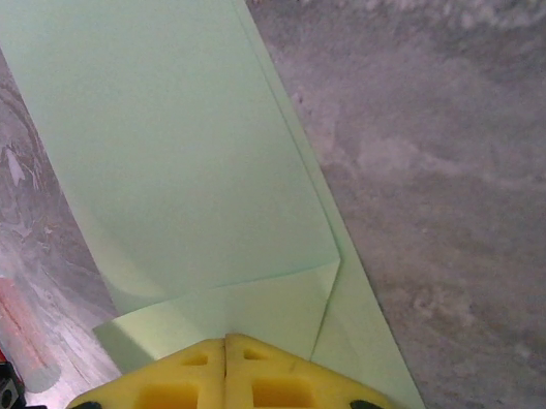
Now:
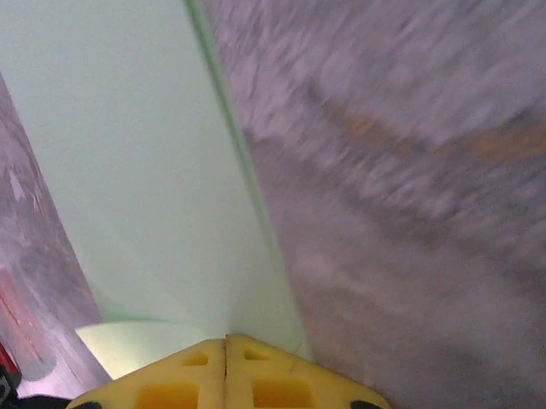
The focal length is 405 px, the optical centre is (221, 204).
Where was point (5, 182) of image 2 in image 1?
[3, 166]
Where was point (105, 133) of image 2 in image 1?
[112, 65]
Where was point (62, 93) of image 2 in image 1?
[62, 34]
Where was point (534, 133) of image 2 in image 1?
out of view
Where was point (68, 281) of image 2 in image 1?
[72, 264]
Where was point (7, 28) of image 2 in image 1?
out of view
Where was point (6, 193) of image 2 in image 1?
[5, 179]
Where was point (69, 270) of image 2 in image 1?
[73, 250]
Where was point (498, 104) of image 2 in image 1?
out of view
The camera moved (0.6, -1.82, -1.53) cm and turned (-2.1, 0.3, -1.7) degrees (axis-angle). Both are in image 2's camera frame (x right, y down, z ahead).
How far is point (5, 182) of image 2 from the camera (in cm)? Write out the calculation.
Same point in image 1: (3, 166)
Lens distortion: small
Corrected for the turn = (3, 166) rotated by (2.1, -0.3, 1.7) degrees = (1, 144)
Parallax in y = 144 − 182 = -38 px
Pixels from centre = 144 − 204 = -60 px
Depth = (focal length × move down − pixels from centre × move ahead) ÷ parallax = (405 × (-1.82) − (-60) × (-1.53)) ÷ (-38) = (-737.1 − 91.8) ÷ (-38) = -828.9 ÷ (-38) = 21.8 cm
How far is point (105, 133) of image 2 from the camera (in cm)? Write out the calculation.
Same point in image 1: (112, 65)
Lens distortion: small
Corrected for the turn = (112, 65) rotated by (2.1, -0.3, 1.7) degrees = (113, 45)
Parallax in y = 45 − 133 = -88 px
Pixels from centre = 45 − 204 = -159 px
Depth = (focal length × move down − pixels from centre × move ahead) ÷ parallax = (405 × (-1.82) − (-159) × (-1.53)) ÷ (-88) = (-737.1 − 243.27) ÷ (-88) = -980.37 ÷ (-88) = 11.1 cm
